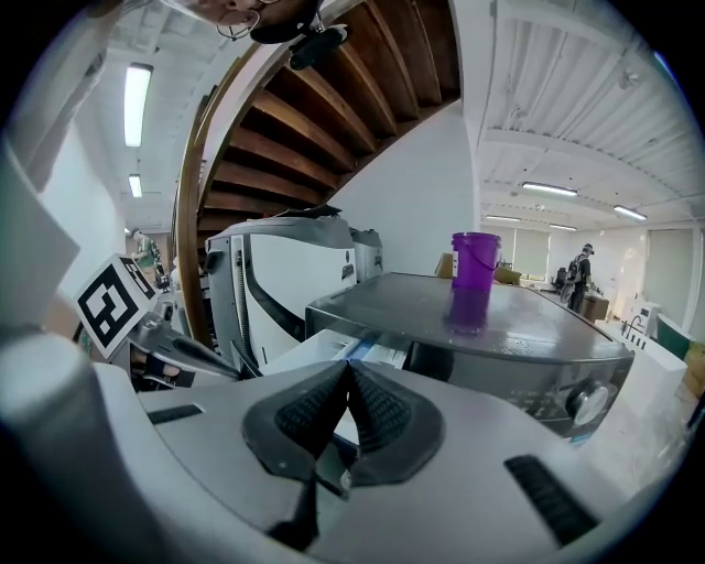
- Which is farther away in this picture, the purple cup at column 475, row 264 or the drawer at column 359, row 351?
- The purple cup, it's more distant.
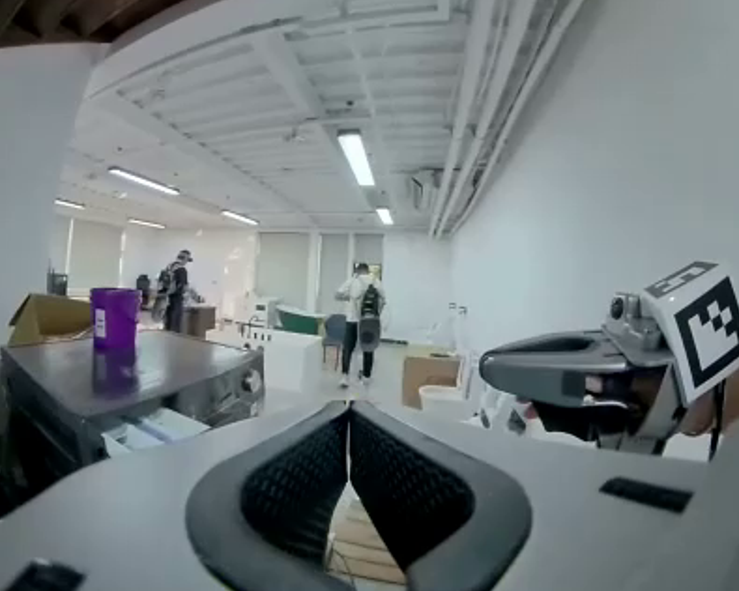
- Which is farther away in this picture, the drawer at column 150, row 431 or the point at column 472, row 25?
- The point at column 472, row 25, it's more distant.
